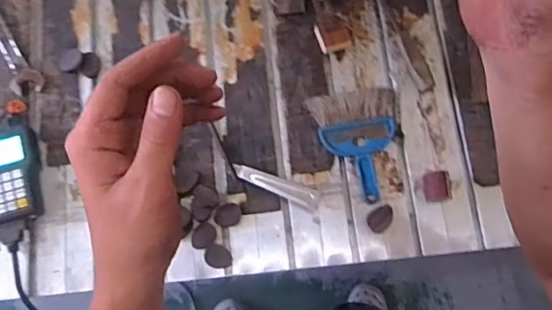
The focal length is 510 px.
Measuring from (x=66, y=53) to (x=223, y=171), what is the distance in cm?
34.6

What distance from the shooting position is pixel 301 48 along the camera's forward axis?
87.6 cm

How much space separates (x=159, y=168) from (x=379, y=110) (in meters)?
0.619

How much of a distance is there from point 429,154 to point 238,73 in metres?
0.351

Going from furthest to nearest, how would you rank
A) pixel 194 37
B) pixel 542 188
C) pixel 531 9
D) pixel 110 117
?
pixel 194 37 → pixel 542 188 → pixel 110 117 → pixel 531 9

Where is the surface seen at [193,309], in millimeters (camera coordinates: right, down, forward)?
(-241, 450, 1475)

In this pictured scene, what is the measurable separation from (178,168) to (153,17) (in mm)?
286

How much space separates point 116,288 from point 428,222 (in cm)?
61.6

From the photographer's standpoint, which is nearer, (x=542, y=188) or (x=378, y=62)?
(x=542, y=188)

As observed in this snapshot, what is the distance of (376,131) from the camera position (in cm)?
83.7

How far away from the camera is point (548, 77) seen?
247mm

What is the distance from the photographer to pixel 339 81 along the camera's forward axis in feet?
2.861

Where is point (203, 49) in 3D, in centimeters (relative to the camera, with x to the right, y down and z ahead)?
(-12.6, -18.5, 88.3)

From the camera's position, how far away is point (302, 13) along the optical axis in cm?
89.0

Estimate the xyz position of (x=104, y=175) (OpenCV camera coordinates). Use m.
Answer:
(-0.094, 0.011, 0.278)

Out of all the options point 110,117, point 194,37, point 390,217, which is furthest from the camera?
point 194,37

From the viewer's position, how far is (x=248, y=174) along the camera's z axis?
0.807 meters

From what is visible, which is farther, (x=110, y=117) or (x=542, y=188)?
(x=542, y=188)

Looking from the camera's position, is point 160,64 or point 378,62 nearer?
point 160,64

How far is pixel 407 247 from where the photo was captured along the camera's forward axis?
2.622 feet

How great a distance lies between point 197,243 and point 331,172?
24.3 cm

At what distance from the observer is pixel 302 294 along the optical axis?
1494 millimetres

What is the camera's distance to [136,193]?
0.268 meters
